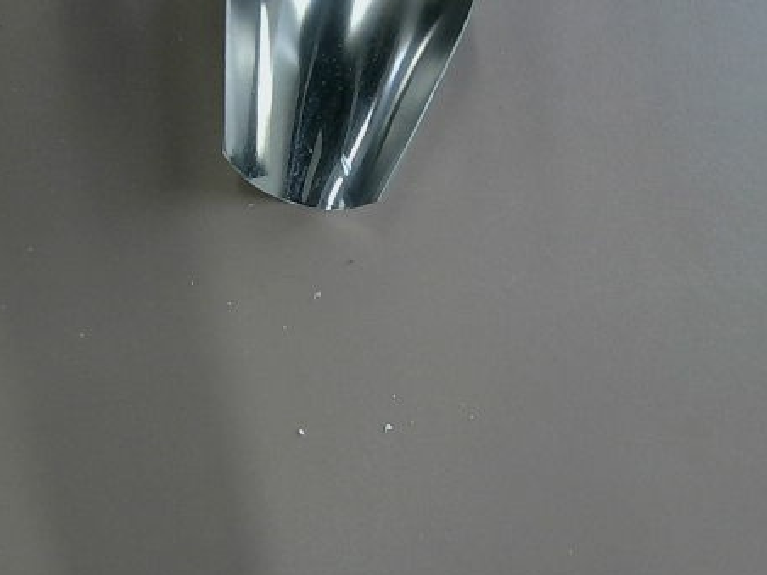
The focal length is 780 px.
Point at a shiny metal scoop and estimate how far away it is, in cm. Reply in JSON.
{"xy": [350, 26], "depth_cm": 31.5}
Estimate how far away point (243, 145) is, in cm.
32.3
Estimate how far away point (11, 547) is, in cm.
35.3
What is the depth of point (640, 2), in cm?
34.3
